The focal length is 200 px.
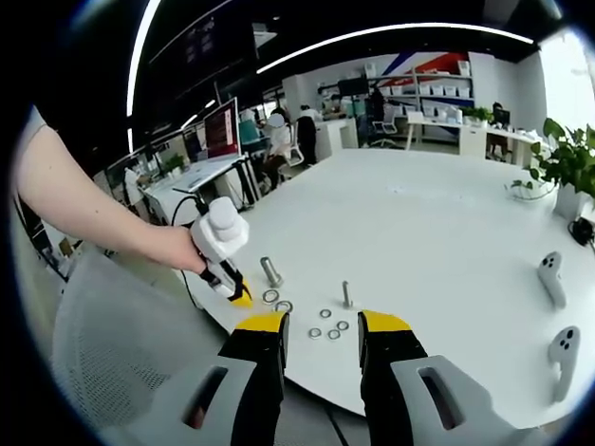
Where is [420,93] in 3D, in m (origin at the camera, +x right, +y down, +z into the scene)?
(2.961, -3.252, 3.487)

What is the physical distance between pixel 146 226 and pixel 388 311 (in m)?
0.375

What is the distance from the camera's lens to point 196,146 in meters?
3.991

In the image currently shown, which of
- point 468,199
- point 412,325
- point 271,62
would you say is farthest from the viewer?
point 271,62

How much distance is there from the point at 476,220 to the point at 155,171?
14.871ft

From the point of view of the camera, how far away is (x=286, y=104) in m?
5.279

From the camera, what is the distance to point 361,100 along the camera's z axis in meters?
3.530

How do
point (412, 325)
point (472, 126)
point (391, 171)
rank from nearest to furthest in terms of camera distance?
point (412, 325)
point (391, 171)
point (472, 126)

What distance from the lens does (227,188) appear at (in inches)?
90.06

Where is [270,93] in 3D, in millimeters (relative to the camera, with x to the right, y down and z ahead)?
(-905, -3996, 5245)

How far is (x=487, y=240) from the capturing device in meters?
0.300

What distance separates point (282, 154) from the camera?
2.605 meters

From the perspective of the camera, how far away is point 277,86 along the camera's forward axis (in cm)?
519.0

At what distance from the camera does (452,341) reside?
0.183m

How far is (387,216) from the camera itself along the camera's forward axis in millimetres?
484

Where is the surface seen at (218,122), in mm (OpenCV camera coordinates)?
(-371, -457, 792)

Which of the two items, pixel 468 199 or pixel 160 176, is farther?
pixel 160 176

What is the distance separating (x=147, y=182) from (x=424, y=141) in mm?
6112

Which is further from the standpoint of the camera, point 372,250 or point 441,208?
point 441,208

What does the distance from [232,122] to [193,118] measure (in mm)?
5109

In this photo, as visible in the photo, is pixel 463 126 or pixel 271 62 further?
pixel 271 62

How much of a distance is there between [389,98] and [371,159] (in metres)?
4.856

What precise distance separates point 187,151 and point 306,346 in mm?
5003
